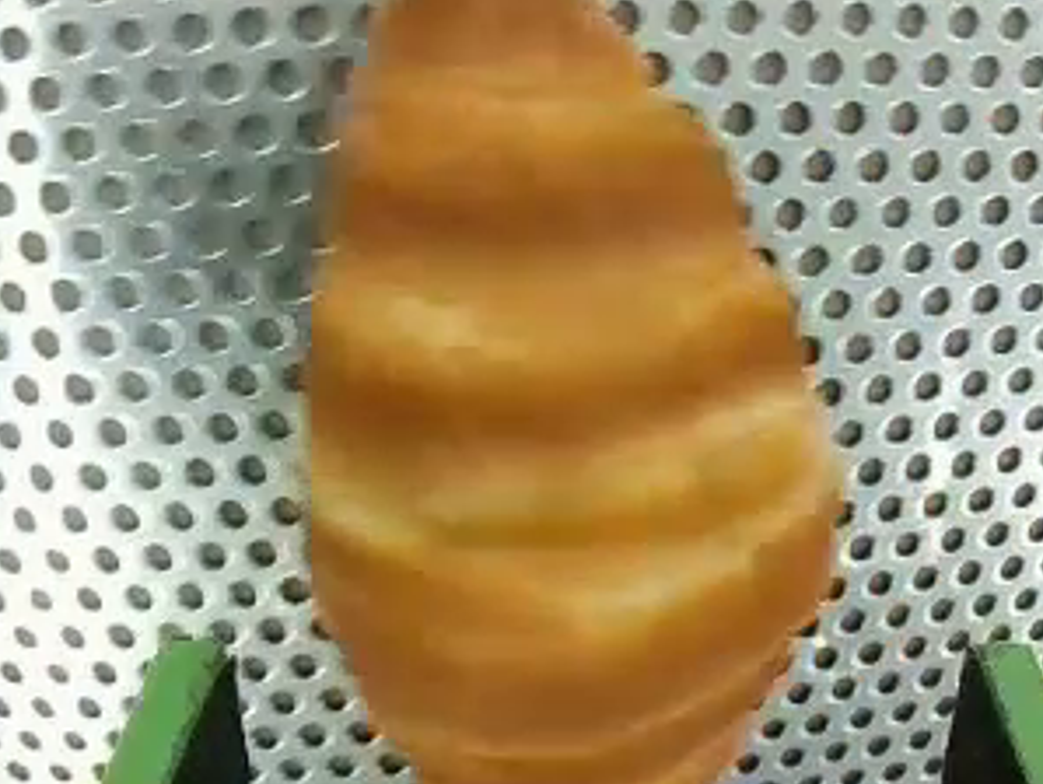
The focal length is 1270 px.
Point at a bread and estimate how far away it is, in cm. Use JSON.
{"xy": [572, 491], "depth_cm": 13.7}
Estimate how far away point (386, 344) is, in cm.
13.7
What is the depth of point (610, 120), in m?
0.140
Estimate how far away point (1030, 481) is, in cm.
20.0
